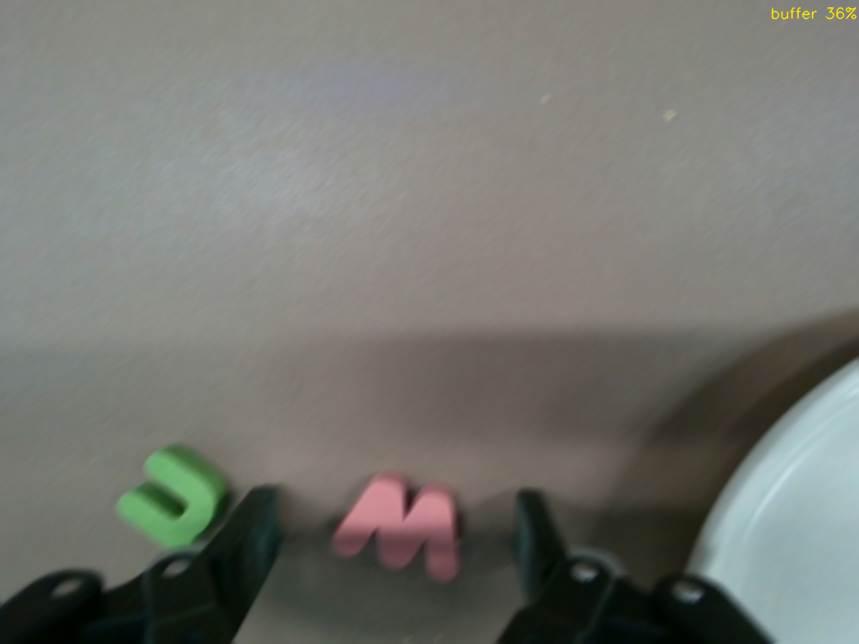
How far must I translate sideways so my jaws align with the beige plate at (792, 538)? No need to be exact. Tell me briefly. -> Approximately 4 in to the right.
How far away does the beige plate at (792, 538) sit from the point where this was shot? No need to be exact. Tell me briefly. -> Roughly 6 in.
